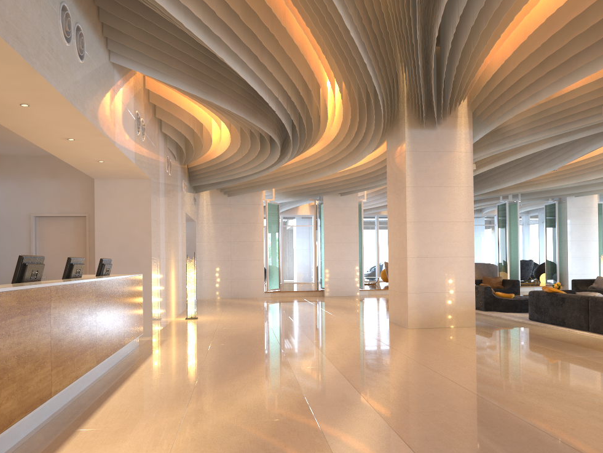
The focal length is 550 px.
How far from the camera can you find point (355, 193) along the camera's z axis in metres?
19.3

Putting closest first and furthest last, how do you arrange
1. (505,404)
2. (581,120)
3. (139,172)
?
1. (505,404)
2. (139,172)
3. (581,120)

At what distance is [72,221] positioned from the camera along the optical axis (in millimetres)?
9265

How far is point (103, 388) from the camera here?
17.1ft

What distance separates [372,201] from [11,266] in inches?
620

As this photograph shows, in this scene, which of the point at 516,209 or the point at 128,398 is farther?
the point at 516,209

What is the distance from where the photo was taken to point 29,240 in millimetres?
9072

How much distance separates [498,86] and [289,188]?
11.5m

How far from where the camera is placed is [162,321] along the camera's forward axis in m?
10.2

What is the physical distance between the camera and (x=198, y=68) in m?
7.38

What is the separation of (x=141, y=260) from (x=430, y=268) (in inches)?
195

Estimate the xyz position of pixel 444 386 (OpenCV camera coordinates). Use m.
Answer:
(1.35, 1.51, 5.04)

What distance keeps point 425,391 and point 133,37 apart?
494 centimetres

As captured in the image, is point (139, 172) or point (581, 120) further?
point (581, 120)

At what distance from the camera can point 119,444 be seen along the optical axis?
11.6 feet

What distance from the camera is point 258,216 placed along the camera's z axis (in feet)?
62.9

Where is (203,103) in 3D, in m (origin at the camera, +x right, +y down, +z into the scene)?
(-1.69, -2.12, 9.65)

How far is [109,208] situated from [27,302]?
18.1 ft

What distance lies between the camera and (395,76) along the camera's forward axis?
8526mm

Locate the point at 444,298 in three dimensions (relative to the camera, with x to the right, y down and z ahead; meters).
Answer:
(2.54, 1.27, 9.56)

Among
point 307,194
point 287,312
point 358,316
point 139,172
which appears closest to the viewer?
point 139,172

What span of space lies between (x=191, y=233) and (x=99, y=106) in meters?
12.6

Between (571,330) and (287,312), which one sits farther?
(287,312)
